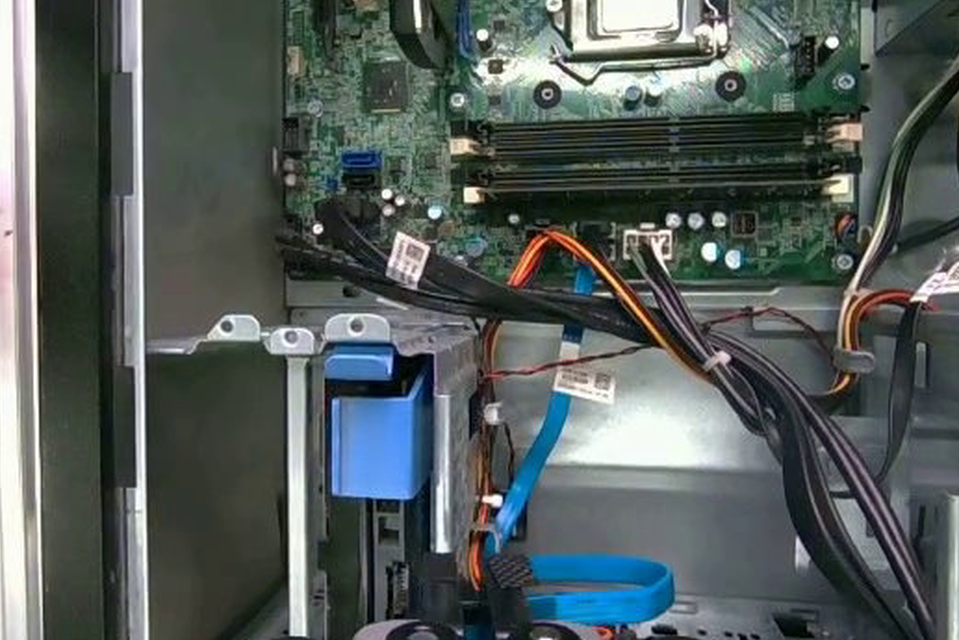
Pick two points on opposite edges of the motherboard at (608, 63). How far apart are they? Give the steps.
Physical size ≈ 24.5 cm
Opposite edges: (285, 59), (860, 67)
Size in the image = √((860 - 285)² + (67 - 59)²) = 575 px
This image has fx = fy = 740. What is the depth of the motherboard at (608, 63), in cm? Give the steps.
Depth = focal length × physical size / size in the image = 740 × 24.5 / 575 = 31.5 cm
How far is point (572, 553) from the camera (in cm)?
33.9
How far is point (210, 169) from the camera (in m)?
0.261
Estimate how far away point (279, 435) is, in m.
0.348
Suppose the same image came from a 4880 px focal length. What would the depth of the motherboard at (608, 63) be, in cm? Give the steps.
Depth = focal length × physical size / size in the image = 4880 × 24.5 / 575 = 207.9 cm
